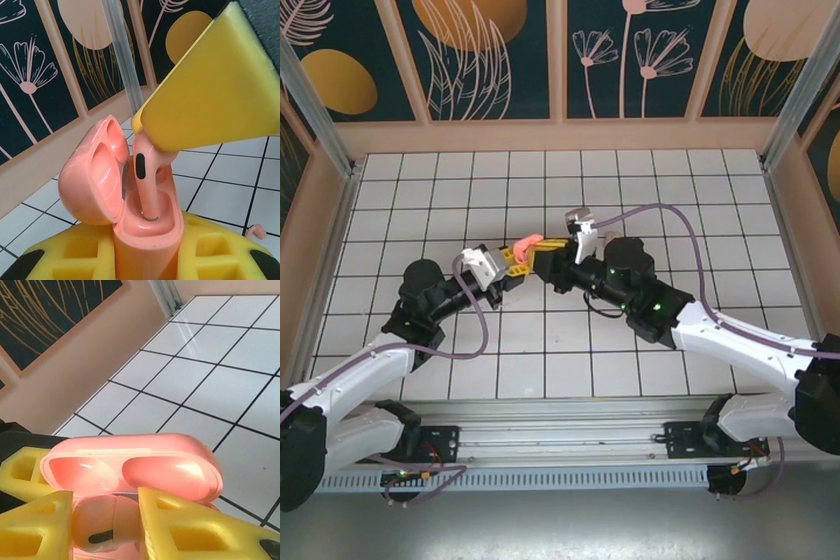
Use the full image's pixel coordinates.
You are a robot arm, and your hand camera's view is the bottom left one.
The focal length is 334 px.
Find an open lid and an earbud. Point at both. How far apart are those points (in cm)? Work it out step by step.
Open lid: at (132, 470), depth: about 10.3 cm
Earbud: at (110, 525), depth: about 8.7 cm
Gap across the image: about 1.3 cm
Depth gap = 10.3 - 8.7 = 1.6 cm
Total distance = sqrt(gap across the image^2 + depth gap^2) = sqrt(1.3^2 + 1.6^2) = 2.1 cm
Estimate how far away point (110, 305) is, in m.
0.760
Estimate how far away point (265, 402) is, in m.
0.451
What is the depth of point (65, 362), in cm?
72.4
